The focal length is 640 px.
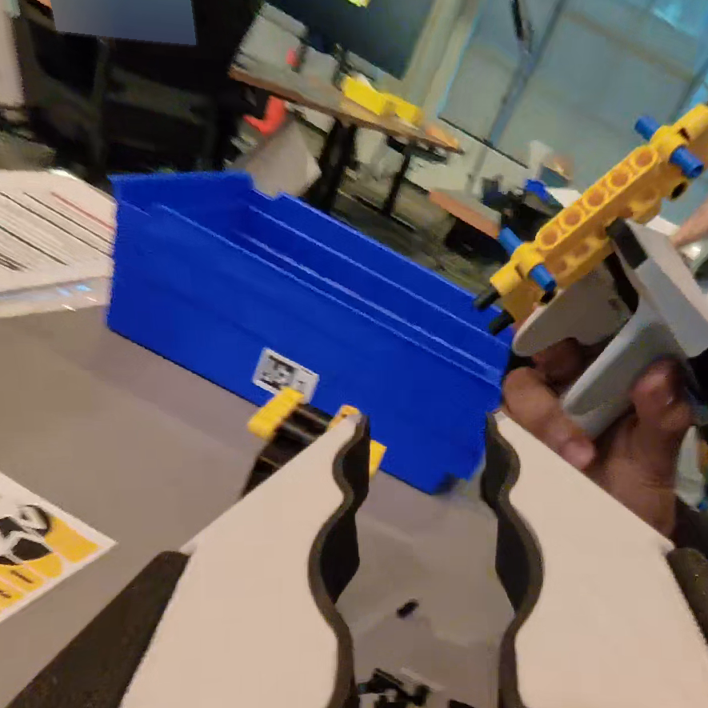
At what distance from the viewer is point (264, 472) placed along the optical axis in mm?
234

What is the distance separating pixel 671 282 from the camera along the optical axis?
0.20 meters

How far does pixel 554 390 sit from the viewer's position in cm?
28.5

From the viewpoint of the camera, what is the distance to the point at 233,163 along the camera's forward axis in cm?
348.7

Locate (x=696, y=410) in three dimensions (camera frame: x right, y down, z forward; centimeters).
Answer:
(14.3, 2.6, 25.2)

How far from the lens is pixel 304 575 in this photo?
86 millimetres

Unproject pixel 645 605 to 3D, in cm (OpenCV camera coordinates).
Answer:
(3.9, 3.3, 7.6)

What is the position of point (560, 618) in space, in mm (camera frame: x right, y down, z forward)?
(27, 34, 75)

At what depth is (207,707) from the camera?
2.64 inches

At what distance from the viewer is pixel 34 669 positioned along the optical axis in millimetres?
238

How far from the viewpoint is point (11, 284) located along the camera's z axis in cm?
49.8

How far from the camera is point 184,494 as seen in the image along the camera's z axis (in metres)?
0.36
